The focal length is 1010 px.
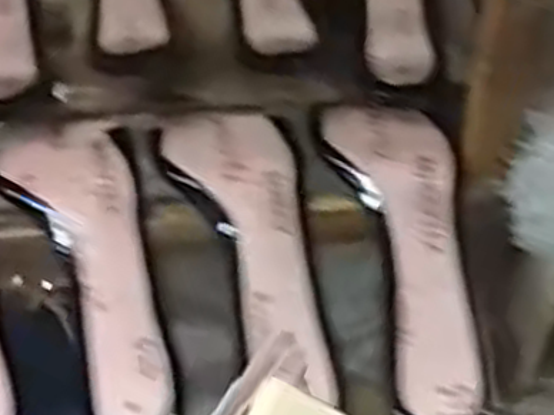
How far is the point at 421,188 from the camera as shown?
1.679 ft

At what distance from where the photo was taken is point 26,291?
1.631 ft

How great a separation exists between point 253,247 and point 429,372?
10.5cm

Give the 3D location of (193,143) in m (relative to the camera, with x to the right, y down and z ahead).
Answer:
(-0.045, -0.035, 0.541)

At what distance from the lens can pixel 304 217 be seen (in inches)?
20.02

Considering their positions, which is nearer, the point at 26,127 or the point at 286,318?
the point at 286,318

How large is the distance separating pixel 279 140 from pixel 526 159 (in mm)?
128

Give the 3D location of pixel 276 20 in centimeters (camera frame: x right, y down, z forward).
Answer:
(0.0, -10.1, 54.4)

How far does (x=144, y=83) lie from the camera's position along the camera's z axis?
1.815 ft

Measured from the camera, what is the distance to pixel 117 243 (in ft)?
1.663

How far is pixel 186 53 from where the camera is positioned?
0.555m

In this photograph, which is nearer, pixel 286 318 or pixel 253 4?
pixel 286 318

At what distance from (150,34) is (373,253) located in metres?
0.165

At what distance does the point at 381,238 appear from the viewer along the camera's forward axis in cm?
51.5

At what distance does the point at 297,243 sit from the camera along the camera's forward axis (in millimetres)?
500

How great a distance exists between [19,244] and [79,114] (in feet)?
0.286

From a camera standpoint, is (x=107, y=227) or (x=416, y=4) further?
(x=416, y=4)

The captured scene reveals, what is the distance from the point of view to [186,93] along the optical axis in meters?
0.560

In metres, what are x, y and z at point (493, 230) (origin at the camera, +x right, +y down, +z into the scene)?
(0.112, 0.012, 0.521)

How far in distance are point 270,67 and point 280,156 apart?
2.36 inches

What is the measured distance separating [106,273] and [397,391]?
6.08 inches
